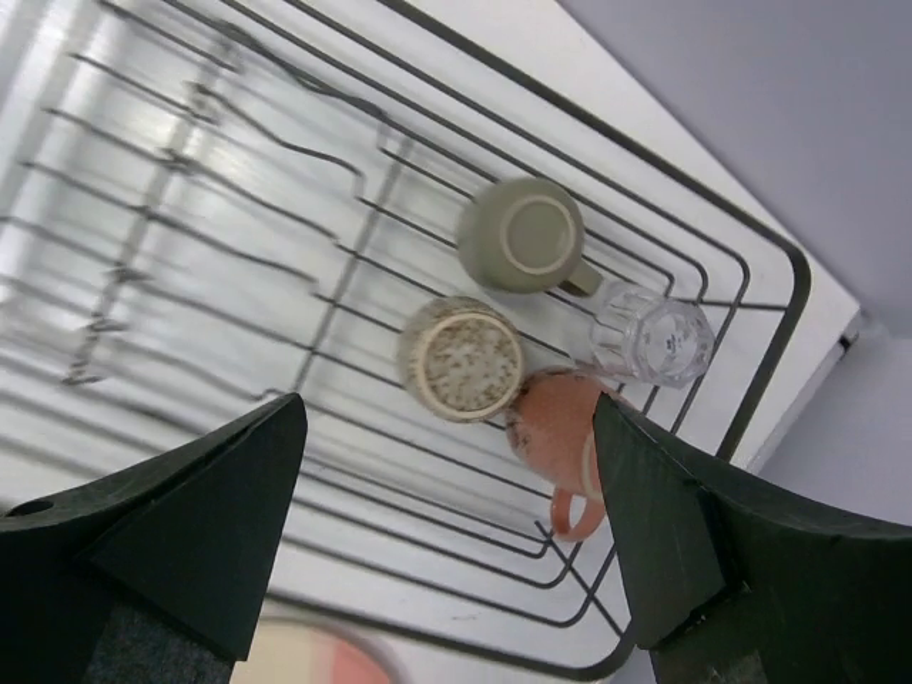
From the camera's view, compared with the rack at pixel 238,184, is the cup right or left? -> right
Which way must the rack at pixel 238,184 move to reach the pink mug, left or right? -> right
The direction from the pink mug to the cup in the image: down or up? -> up
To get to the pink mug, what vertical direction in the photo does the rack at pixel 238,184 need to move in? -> down
